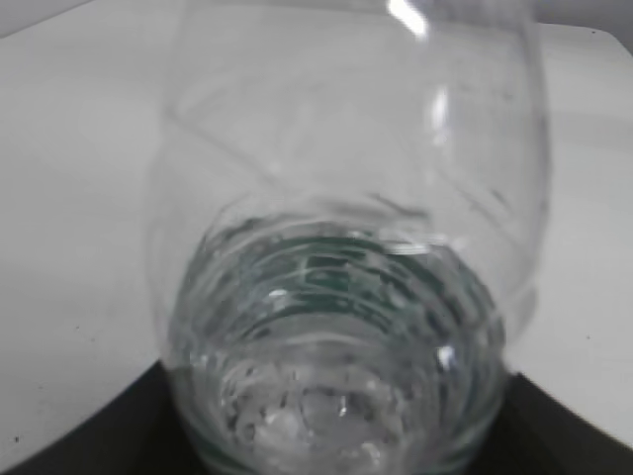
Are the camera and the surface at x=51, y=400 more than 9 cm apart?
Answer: Yes
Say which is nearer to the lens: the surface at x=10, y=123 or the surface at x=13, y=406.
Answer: The surface at x=13, y=406
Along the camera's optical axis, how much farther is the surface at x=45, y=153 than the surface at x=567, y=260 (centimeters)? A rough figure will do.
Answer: 5 cm
